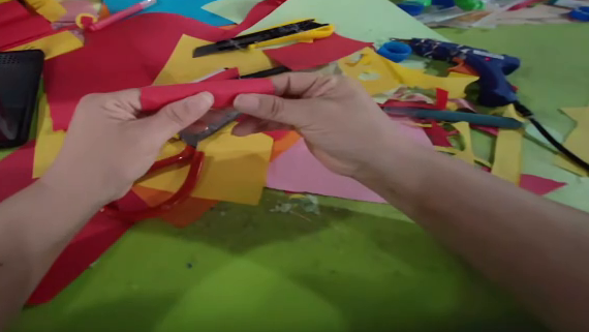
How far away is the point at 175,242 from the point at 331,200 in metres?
0.125

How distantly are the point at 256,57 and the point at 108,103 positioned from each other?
25.0 cm

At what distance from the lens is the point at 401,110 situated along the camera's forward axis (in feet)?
1.142

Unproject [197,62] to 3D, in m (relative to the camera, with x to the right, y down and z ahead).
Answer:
(-0.104, -0.152, 0.338)

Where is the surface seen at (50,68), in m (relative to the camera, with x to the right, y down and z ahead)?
(-0.266, -0.135, 0.286)

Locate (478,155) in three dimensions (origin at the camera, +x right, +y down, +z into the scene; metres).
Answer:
(0.151, -0.018, 0.347)

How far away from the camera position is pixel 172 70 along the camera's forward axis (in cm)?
32.7

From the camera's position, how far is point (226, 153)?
0.915 ft

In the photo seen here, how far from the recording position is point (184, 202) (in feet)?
0.813

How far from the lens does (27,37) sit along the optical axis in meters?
0.284

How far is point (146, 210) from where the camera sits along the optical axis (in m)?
0.237

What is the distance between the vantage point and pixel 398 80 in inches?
13.51

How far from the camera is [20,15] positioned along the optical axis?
0.278 metres

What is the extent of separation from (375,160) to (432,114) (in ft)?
0.571

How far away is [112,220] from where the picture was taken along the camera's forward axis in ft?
0.744
